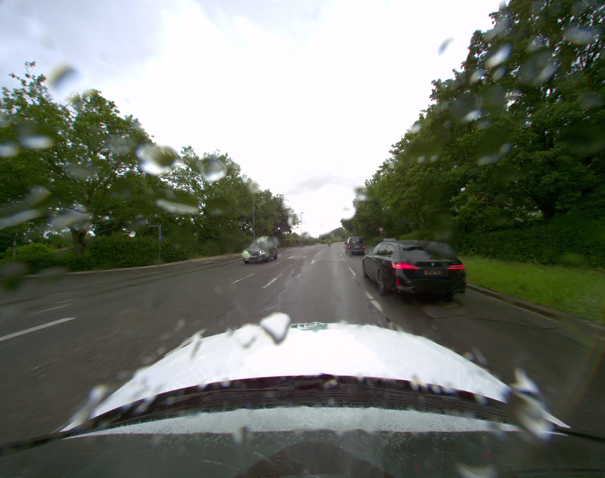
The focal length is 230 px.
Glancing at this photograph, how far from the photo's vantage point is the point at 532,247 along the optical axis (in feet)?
33.9

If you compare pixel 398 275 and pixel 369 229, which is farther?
pixel 369 229

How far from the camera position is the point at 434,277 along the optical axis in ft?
16.1

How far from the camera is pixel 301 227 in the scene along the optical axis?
227 ft

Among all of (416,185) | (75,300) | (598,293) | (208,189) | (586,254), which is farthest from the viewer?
(208,189)

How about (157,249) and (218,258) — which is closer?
(157,249)

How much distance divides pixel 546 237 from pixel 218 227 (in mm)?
26325

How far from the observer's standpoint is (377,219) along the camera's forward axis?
35090mm

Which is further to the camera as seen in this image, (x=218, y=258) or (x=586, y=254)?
(x=218, y=258)

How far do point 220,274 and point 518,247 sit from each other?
1434cm

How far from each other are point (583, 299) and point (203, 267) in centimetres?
1578

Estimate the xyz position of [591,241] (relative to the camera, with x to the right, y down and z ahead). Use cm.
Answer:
(1006, 14, 801)

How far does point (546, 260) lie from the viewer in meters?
9.67

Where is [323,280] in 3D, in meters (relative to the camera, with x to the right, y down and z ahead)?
(0.62, 1.60, 8.60)

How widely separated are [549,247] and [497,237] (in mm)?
2693

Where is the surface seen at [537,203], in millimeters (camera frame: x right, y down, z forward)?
(12577, -1823, 12333)

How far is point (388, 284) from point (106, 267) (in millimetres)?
22342

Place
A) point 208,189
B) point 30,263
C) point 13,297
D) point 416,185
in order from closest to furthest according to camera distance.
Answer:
point 13,297 < point 416,185 < point 30,263 < point 208,189

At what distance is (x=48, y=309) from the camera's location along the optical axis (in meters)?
5.67

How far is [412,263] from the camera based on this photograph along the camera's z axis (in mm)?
4715

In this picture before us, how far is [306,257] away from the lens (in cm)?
1981

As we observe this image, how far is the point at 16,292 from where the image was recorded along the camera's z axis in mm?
8340

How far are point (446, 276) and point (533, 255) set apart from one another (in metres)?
9.08
